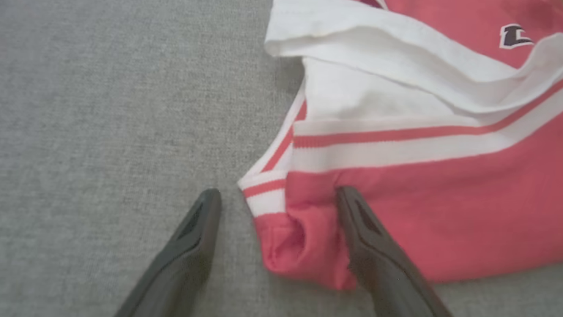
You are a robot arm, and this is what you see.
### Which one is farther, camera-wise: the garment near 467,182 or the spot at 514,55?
I think the spot at 514,55.

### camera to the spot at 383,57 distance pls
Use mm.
Roughly 124 mm from the viewpoint.

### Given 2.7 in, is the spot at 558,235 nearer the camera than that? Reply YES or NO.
NO

